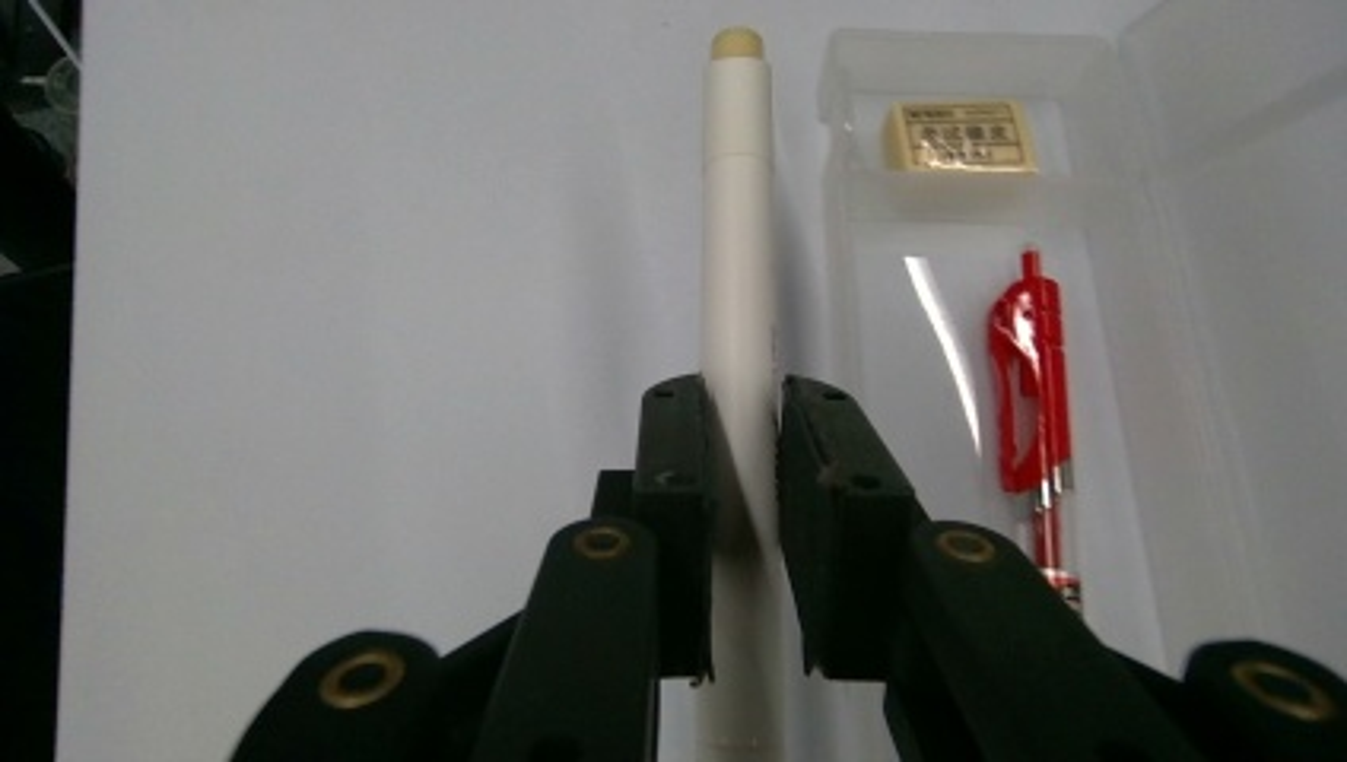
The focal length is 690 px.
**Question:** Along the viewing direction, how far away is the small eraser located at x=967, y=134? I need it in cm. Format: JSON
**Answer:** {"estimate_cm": 17.0}

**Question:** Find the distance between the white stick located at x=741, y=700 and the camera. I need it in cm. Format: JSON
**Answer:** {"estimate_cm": 8.7}

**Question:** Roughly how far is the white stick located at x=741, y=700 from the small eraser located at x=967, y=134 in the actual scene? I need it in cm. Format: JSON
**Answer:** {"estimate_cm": 14.5}

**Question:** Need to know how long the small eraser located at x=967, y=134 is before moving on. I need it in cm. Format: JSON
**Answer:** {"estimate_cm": 3.5}

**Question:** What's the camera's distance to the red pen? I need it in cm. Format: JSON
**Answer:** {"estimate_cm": 15.7}

